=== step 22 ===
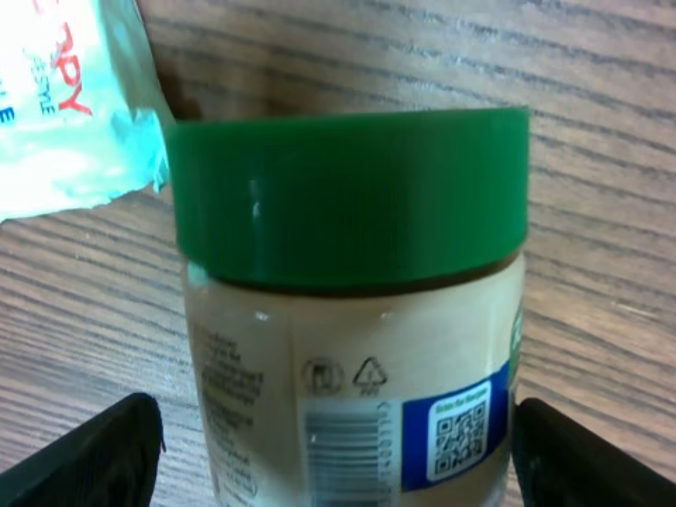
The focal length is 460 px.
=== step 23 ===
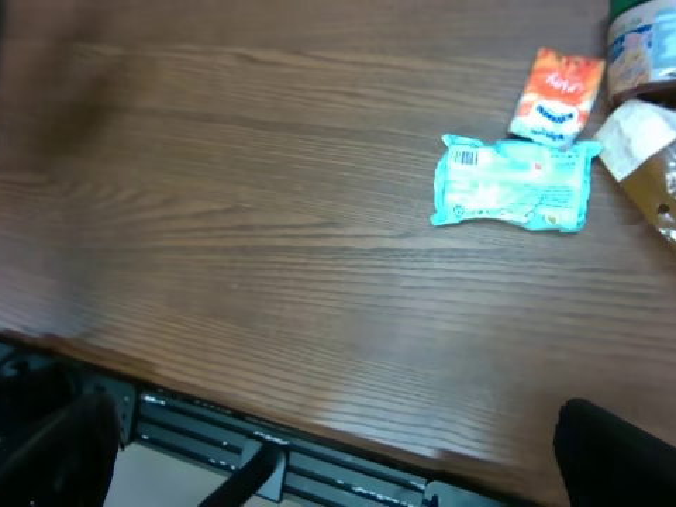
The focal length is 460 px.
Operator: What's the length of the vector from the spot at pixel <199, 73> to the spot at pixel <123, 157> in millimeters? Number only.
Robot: 130
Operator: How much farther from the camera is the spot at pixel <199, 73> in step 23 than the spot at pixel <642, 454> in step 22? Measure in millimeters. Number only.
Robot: 340
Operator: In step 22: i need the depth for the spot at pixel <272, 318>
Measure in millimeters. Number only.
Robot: 66
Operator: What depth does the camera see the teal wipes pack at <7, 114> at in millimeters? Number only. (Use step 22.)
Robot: 93
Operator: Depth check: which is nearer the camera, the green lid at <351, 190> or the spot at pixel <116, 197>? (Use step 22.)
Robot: green lid at <351, 190>
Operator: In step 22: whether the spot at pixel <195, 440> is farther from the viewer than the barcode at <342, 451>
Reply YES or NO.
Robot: YES
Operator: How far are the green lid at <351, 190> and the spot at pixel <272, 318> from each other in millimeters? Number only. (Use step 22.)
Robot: 21
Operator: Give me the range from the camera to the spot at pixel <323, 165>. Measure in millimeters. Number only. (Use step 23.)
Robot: 445
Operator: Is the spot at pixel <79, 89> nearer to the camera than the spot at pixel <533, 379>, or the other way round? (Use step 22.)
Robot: spot at pixel <79, 89>
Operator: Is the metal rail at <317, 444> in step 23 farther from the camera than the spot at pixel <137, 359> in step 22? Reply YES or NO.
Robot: YES
